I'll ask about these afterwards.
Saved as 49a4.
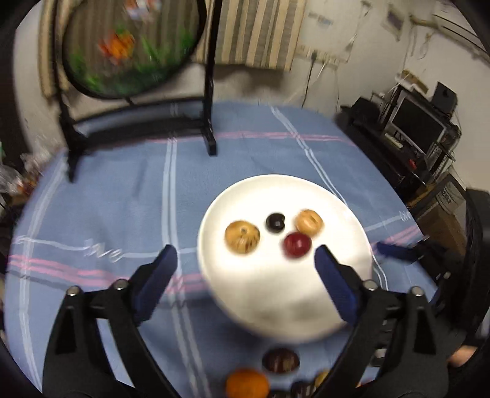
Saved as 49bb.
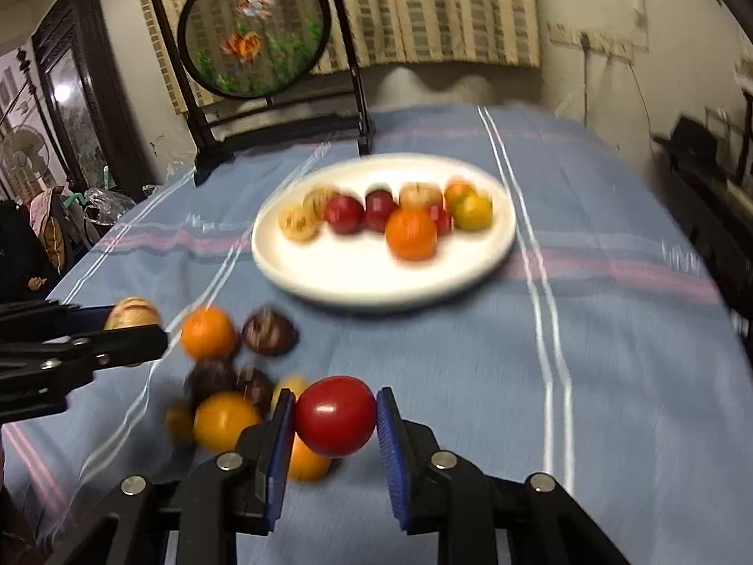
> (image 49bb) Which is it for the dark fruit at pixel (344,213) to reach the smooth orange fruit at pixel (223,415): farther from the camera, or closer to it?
closer
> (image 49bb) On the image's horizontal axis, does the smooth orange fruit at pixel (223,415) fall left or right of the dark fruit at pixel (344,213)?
left
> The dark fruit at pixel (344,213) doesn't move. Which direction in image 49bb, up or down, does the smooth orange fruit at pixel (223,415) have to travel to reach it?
up
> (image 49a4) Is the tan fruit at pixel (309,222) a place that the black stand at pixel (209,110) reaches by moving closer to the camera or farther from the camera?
closer
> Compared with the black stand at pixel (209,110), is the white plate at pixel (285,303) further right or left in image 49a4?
right
